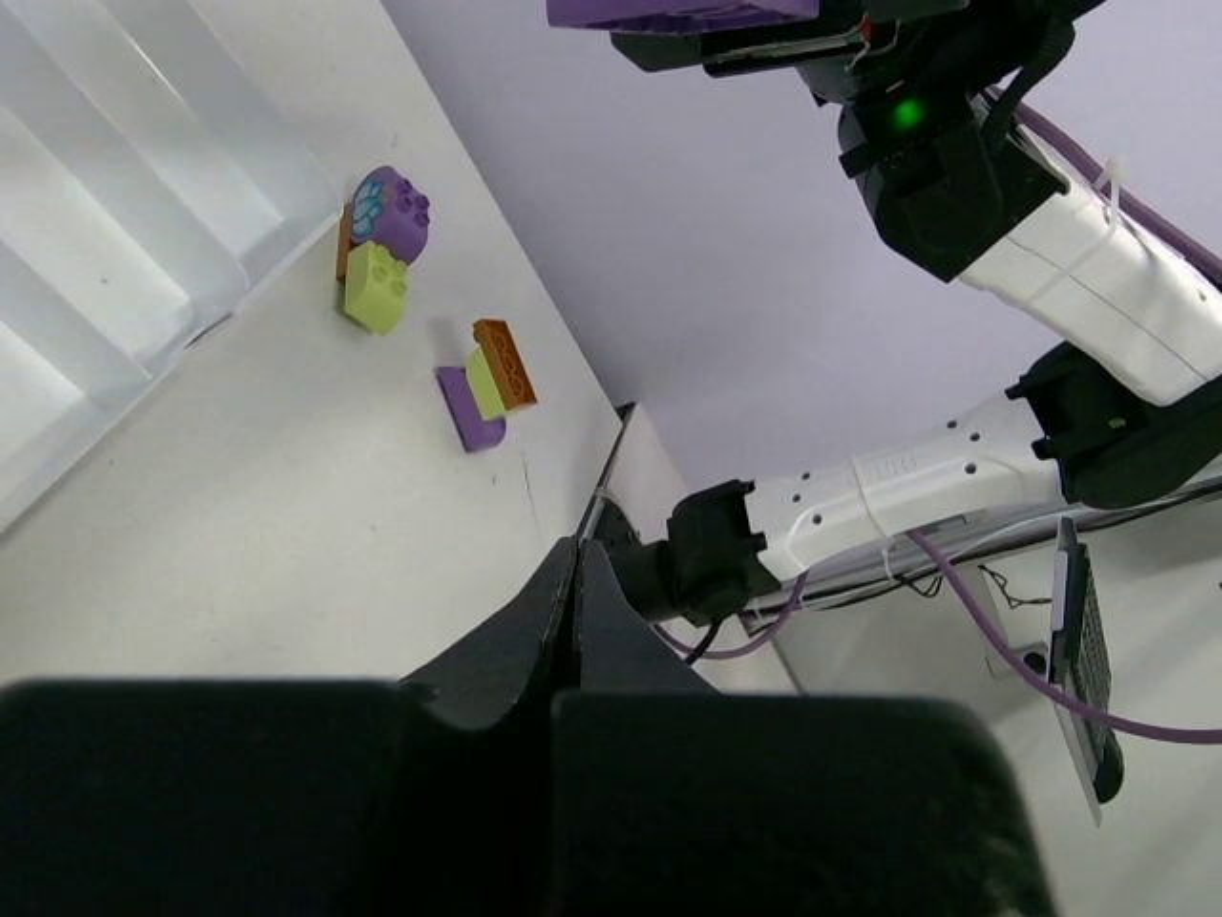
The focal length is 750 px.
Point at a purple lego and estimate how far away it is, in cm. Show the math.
Position in the image: (388, 209)
Edge pixels: (354, 200), (428, 225)
Size in pixels = √((428 - 354)² + (225 - 200)²) = 78 px
Actual size ≈ 5.2 cm
Depth = focal length × actual size / size in pixels = 750 × 5.2 / 78 = 50.0 cm
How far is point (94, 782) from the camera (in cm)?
3.1
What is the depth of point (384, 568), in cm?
40.8
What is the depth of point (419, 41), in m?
0.689
